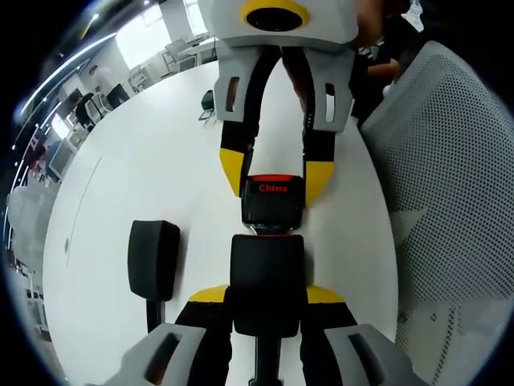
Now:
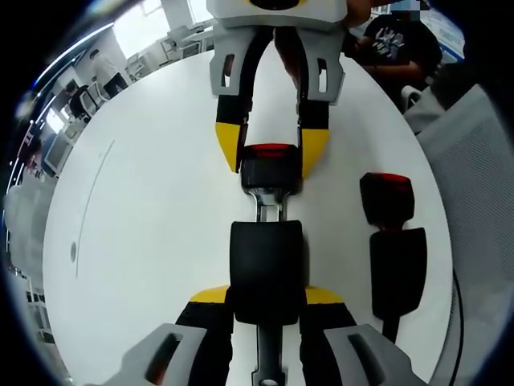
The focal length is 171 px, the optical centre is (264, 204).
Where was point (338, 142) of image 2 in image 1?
hidden
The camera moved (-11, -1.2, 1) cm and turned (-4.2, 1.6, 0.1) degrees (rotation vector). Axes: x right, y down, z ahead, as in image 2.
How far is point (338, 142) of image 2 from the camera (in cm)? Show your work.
Same point in image 1: hidden, so can't triangulate
Depth ~ 16.8 cm
